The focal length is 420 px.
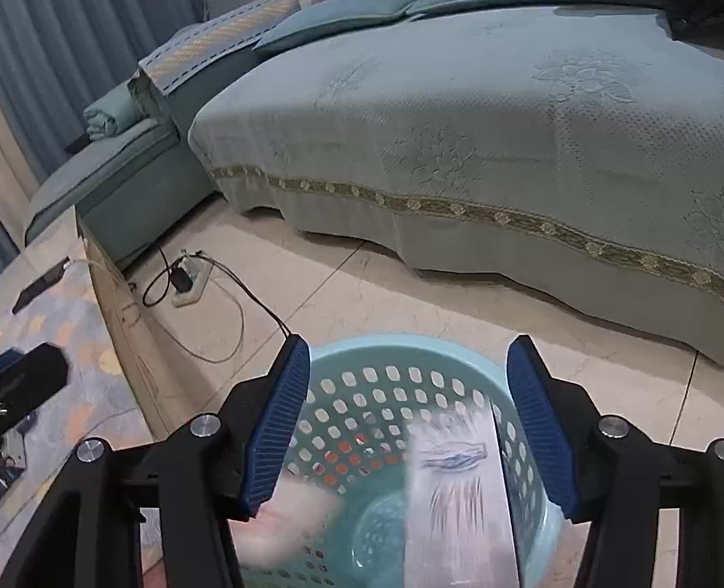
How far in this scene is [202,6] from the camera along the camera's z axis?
2.04 m

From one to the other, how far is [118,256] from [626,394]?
1.57 meters

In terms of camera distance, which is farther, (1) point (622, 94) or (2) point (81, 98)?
(2) point (81, 98)

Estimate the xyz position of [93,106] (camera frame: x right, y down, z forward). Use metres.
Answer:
(-1.254, -0.784, 1.448)

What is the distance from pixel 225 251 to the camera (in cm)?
126.1

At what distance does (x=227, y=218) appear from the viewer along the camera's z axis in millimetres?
1427

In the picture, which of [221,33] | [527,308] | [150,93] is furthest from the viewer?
[150,93]

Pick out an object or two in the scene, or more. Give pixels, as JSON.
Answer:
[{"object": "white milk carton", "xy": [460, 508]}]

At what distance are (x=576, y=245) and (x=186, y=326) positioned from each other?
0.95 m

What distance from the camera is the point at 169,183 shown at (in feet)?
4.60

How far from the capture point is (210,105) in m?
1.08

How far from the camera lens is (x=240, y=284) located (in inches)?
43.19

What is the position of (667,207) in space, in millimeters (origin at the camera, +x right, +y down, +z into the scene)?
(356, -93, 383)

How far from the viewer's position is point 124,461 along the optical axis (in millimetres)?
72

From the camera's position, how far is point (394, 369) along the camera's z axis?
0.36 m

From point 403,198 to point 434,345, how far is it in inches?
17.68

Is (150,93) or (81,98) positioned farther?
(81,98)

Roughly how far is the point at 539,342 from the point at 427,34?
604mm
